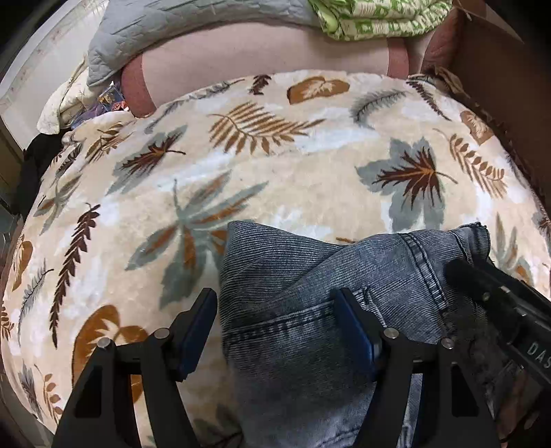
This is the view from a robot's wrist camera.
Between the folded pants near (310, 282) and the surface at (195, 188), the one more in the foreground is the folded pants near (310, 282).
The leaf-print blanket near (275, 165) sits 0.23m from the camera.
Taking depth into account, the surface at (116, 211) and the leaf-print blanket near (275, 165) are 0.22m apart.
